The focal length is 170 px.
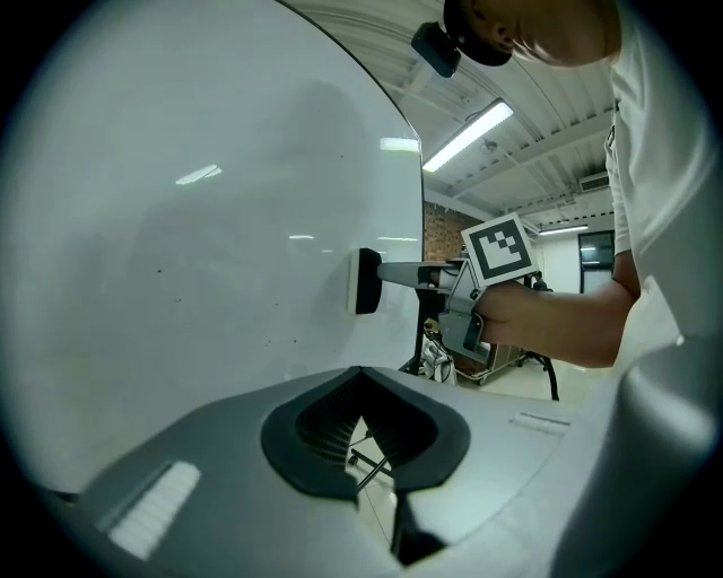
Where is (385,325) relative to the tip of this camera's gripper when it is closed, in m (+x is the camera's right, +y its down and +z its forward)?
(0.052, 0.044, 0.297)

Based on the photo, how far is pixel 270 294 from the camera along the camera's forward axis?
7.26 inches

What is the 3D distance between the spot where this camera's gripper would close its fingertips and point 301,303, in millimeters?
144

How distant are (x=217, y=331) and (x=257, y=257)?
0.087 meters

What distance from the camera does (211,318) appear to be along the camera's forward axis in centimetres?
13.4

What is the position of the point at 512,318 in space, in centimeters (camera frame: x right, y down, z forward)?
(16.5, 3.6, 14.8)

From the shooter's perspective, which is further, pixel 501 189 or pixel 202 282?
pixel 501 189

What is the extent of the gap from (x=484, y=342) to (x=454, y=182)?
11.835 feet

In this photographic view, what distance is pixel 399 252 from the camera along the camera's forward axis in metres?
0.451

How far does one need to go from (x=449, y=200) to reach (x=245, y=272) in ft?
12.344

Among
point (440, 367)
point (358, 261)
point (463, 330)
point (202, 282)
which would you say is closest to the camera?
point (202, 282)

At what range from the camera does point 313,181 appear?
219mm

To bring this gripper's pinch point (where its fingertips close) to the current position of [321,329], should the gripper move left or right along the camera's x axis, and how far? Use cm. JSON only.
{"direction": "left", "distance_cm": 6.8}

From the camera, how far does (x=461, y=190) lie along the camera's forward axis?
271.4cm

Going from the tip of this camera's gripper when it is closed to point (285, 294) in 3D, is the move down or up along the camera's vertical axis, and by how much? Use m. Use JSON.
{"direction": "up", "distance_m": 0.043}

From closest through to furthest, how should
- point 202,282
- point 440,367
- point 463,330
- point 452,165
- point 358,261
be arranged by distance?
1. point 202,282
2. point 463,330
3. point 358,261
4. point 440,367
5. point 452,165

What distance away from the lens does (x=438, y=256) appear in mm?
2886

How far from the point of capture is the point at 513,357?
1904 millimetres

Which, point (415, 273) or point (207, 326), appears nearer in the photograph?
point (207, 326)

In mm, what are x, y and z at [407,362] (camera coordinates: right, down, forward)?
(159, 268, 551)

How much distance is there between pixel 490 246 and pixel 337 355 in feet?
0.876

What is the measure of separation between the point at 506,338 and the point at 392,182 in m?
0.432

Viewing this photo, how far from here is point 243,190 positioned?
14.8 cm

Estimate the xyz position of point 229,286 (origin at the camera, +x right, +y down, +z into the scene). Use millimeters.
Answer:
(-133, 0, 148)

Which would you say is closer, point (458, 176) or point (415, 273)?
point (415, 273)

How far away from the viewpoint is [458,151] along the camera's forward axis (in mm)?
1502

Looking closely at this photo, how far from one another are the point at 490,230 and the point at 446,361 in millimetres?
1186
